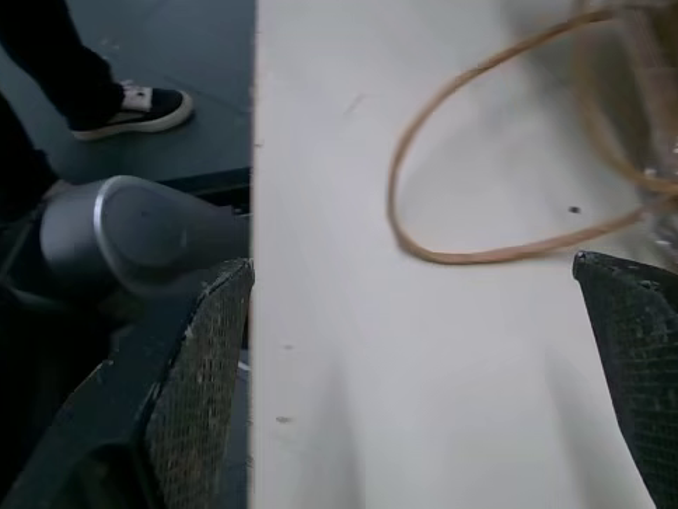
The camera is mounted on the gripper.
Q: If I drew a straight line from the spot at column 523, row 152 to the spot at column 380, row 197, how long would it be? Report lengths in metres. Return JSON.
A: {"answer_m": 0.060}
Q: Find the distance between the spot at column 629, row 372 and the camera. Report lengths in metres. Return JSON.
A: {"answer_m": 0.082}
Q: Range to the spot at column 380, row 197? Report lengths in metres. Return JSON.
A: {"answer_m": 0.208}
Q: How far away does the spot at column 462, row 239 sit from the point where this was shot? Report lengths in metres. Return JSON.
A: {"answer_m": 0.197}
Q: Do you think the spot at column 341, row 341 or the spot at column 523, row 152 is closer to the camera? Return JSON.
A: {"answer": "spot at column 341, row 341"}
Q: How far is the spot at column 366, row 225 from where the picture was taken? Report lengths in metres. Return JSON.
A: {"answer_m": 0.203}
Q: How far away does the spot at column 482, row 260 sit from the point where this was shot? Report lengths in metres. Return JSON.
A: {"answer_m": 0.189}
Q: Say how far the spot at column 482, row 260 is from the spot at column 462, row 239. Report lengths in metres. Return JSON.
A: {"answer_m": 0.012}
